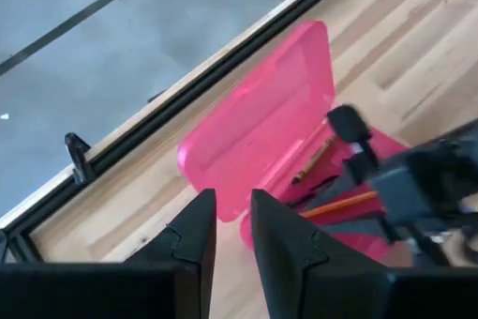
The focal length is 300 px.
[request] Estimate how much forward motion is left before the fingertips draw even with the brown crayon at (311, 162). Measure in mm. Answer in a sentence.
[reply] In the pointing direction, the distance still to close between the jaws and the brown crayon at (311, 162) is 291 mm.
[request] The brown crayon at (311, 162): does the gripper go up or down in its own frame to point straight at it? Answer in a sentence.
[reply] For pointing at the brown crayon at (311, 162), the required vertical shift in the gripper's own frame is down.
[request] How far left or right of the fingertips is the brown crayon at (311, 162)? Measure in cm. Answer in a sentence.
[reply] The lateral shift required before the jaws line up with the brown crayon at (311, 162) is 13.0 cm right.
